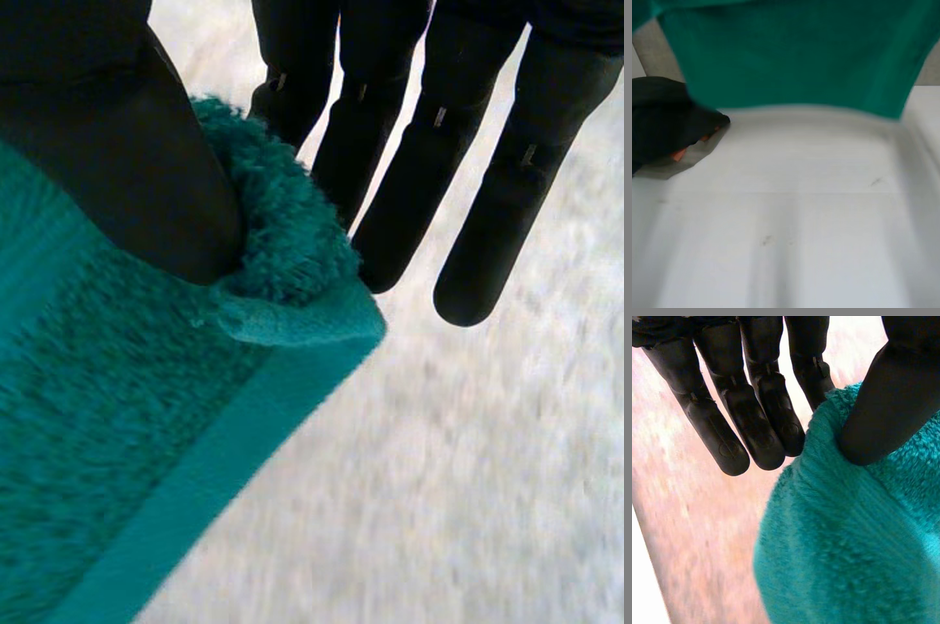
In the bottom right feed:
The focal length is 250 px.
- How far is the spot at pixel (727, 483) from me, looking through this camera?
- 56.0 cm
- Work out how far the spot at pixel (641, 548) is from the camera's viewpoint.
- 53.4 cm
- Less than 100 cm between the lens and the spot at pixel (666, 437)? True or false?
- true
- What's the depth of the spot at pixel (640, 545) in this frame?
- 53.4 cm
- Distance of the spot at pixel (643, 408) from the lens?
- 59.0 cm
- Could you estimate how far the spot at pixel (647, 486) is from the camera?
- 56.8 cm
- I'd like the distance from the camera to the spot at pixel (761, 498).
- 55.1 cm
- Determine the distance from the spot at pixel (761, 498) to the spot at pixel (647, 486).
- 25.5 cm
